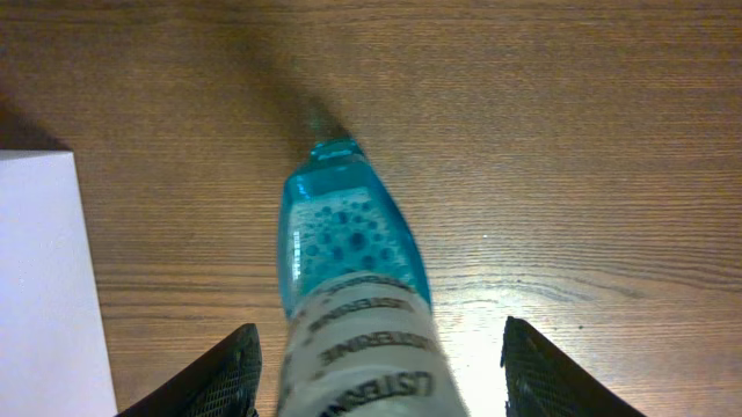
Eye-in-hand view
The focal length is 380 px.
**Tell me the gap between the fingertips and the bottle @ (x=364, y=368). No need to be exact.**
4 cm

